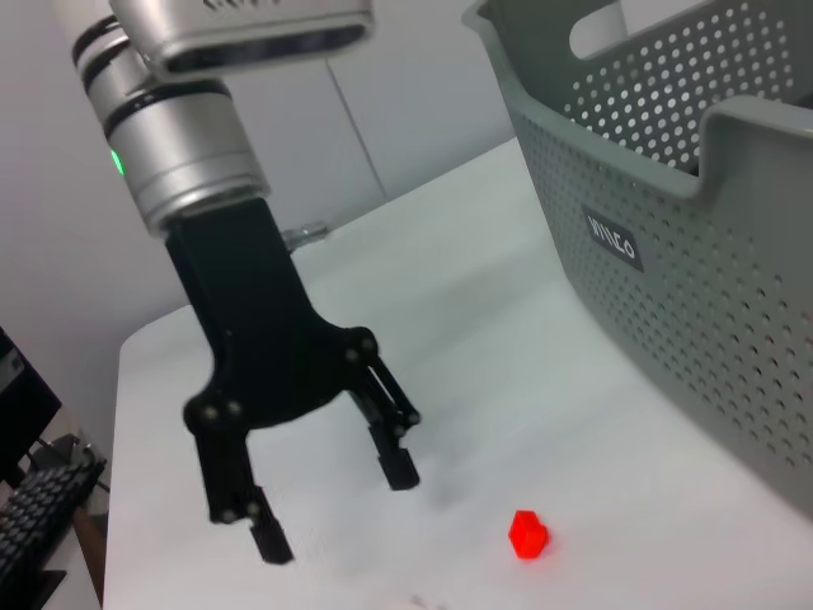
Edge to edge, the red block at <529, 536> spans 1.8 cm.
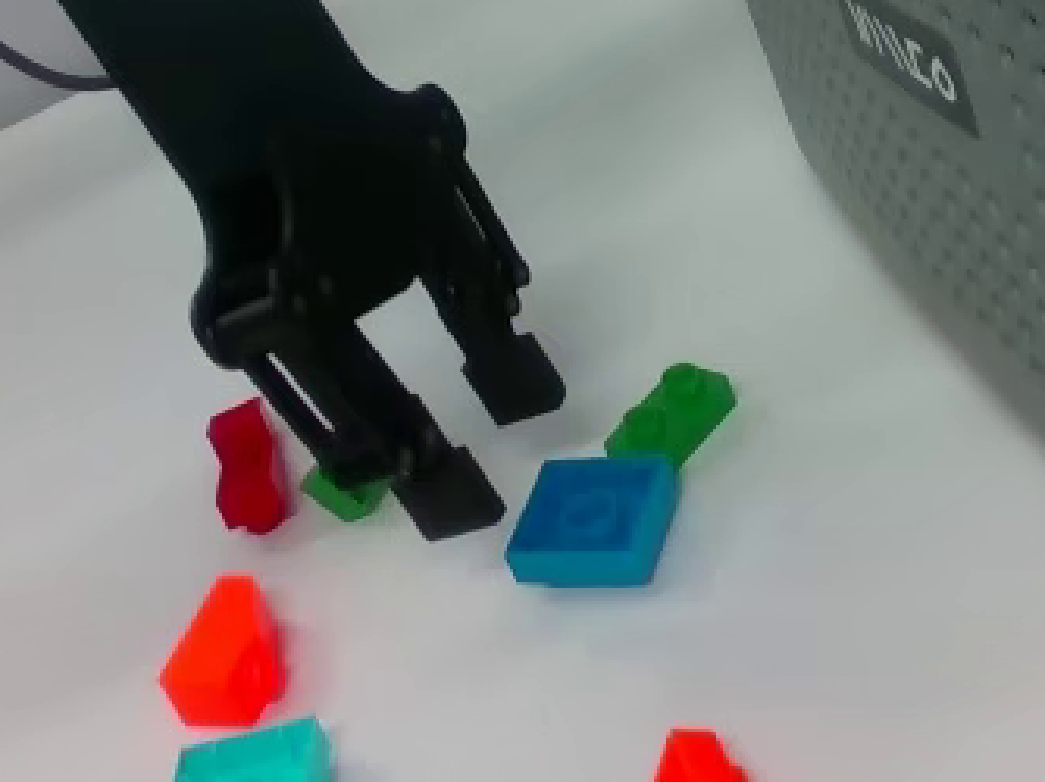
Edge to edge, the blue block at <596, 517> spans 3.4 cm.
